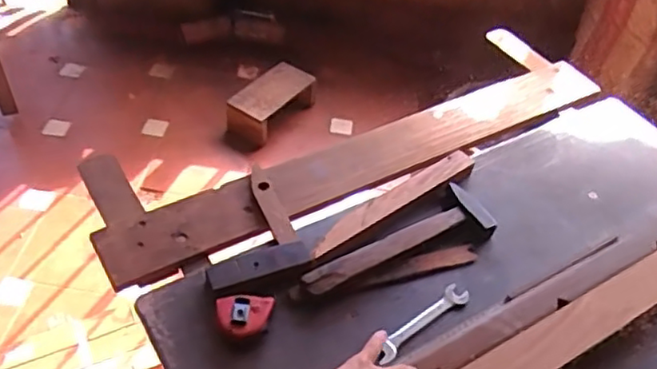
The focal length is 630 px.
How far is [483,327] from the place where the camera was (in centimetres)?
73.1

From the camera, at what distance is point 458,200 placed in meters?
0.914

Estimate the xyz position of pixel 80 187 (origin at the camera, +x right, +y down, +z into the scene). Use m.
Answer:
(-0.703, 0.008, 1.798)

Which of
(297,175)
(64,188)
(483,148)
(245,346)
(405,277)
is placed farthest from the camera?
(64,188)

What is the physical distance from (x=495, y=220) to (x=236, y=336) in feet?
1.316

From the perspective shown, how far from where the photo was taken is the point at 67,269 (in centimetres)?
164.8

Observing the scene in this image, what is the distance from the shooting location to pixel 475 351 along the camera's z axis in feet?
2.311

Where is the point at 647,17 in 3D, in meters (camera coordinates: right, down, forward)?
(1.026, -0.539, 2.043)

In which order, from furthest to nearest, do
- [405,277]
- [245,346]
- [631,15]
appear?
[631,15] > [405,277] > [245,346]

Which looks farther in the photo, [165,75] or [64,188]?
[165,75]

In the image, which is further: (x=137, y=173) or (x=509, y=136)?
(x=137, y=173)

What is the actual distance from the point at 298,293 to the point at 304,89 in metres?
1.357

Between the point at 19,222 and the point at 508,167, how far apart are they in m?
1.363

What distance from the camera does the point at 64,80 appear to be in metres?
2.081

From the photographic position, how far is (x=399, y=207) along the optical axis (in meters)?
0.866

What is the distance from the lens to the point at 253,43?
2.259 meters

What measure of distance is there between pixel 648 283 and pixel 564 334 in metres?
0.151

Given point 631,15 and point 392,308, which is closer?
point 392,308

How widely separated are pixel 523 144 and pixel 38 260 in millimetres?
1263

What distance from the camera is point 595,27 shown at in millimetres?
2098

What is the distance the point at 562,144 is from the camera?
1037mm

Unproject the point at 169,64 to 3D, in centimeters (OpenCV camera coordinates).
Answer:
(-54.3, -41.0, 216.0)

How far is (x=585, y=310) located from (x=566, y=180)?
0.908ft
